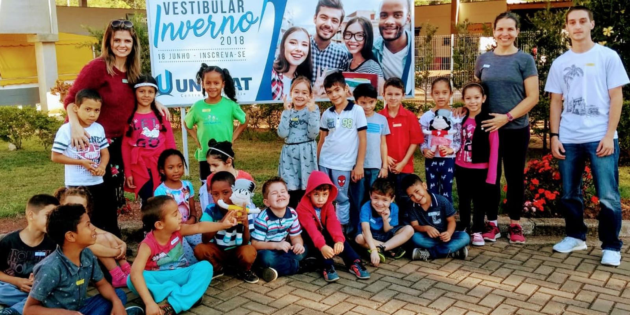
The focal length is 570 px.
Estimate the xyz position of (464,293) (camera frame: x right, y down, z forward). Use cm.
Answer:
(104, 94, 392)

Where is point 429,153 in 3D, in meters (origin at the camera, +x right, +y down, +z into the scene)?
(1.01, -0.04, 4.95)

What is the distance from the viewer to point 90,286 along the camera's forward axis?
13.9 ft

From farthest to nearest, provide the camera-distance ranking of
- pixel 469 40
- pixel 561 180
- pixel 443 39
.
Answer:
1. pixel 443 39
2. pixel 469 40
3. pixel 561 180

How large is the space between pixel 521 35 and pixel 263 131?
197 inches

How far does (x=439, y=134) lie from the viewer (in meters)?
4.96

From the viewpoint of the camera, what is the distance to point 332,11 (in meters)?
6.50

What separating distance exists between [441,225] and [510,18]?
1.82m

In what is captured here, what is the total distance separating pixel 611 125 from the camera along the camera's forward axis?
14.2 feet

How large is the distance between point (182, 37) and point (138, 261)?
11.6 feet

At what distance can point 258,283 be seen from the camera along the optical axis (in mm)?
4180

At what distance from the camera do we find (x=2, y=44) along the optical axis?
20.3 m

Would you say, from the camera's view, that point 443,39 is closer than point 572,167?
No

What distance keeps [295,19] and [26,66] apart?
18.3 m

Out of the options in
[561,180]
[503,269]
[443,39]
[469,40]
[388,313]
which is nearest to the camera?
[388,313]

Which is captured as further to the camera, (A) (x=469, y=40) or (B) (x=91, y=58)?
(B) (x=91, y=58)

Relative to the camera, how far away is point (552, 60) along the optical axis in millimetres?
8375

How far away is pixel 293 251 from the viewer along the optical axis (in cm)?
432

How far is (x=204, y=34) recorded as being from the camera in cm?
648

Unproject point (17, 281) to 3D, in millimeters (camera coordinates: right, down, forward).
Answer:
(-1880, 784, 3568)

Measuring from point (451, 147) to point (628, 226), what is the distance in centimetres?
183

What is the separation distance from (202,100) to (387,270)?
7.21 ft

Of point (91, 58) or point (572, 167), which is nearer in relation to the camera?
point (572, 167)
